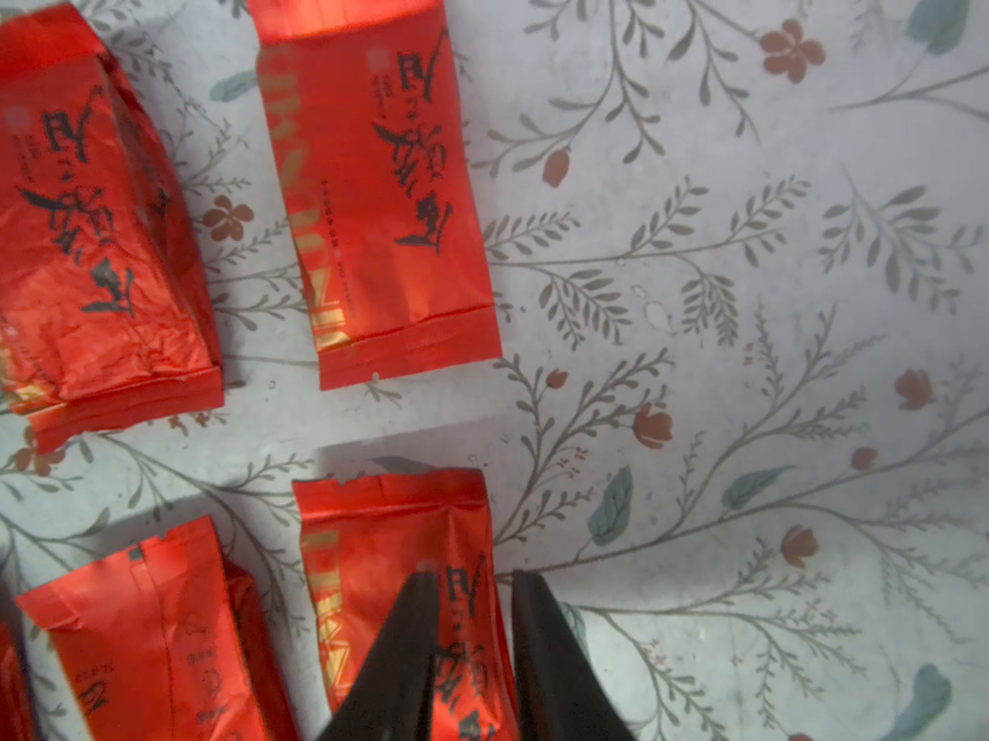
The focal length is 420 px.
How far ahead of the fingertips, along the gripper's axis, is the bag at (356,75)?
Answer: About 0.070m, forward only.
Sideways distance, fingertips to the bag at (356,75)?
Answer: 0.033m left to line up with the bag at (356,75).
